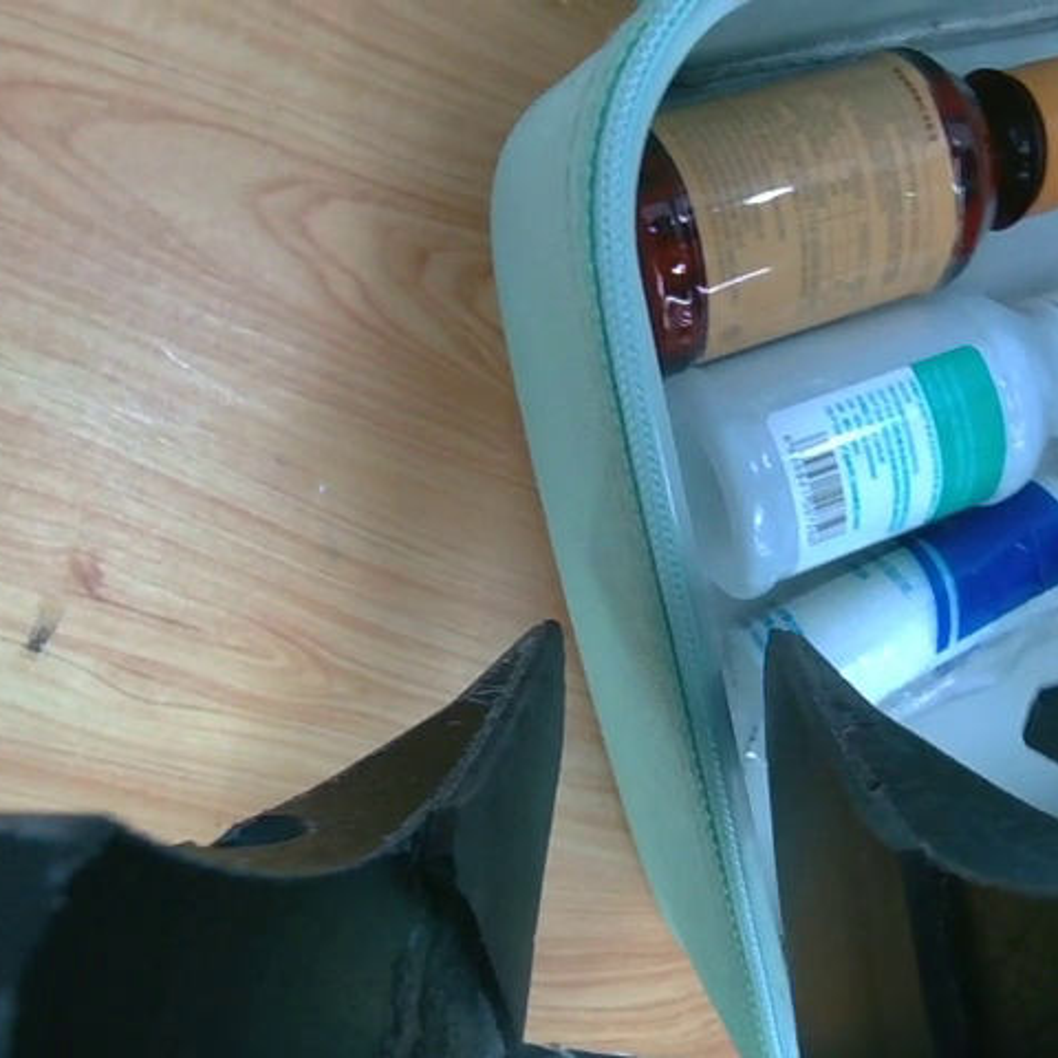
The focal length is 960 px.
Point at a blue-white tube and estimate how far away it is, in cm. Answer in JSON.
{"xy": [955, 585], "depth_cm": 20.0}
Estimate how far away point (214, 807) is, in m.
0.200
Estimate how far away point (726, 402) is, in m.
0.166
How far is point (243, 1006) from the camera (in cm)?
4.1
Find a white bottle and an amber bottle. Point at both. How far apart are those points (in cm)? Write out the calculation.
White bottle: pixel (889, 441), depth ~ 16.9 cm
Amber bottle: pixel (823, 201), depth ~ 15.4 cm
Difference across the image ~ 4.0 cm
Depth difference = 16.9 - 15.4 = 1.5 cm
Distance = sqrt(difference across the image**2 + depth difference**2) = sqrt(4.0**2 + 1.5**2) = 4.3 cm
